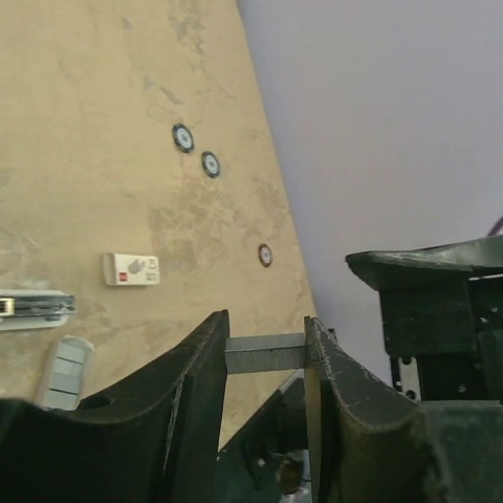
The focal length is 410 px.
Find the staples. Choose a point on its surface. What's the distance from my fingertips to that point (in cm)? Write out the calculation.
Where the fingertips would meet: at (265, 322), depth ≈ 14.8 cm
Staples: at (266, 355), depth ≈ 14.5 cm
Ahead = object depth - fingertip depth = 14.5 - 14.8 = -0.3 cm
Right of the fingertips ≈ 0.0 cm
Down from the fingertips ≈ 1.1 cm
Distance = √(ahead² + right² + down²) = √((-0.3)² + 0.0² + 1.1²) = 1.1 cm
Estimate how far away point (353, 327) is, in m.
0.840
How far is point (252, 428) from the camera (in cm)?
53.7
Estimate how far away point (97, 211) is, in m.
0.396
